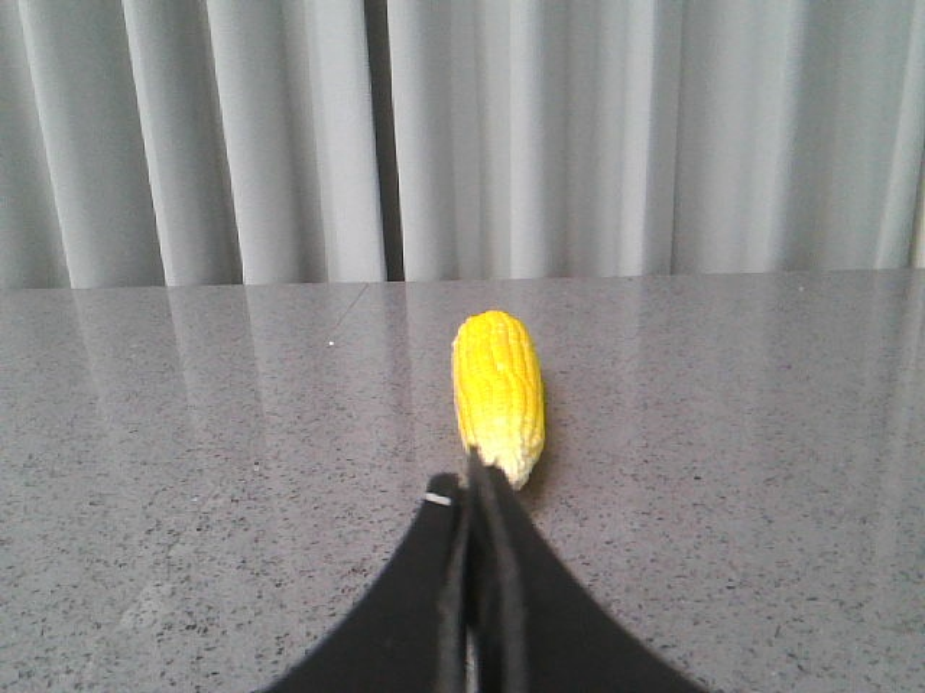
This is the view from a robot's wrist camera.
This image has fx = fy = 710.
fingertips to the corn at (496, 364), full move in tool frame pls right 16 mm, down 80 mm and forward 252 mm
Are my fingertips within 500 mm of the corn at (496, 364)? yes
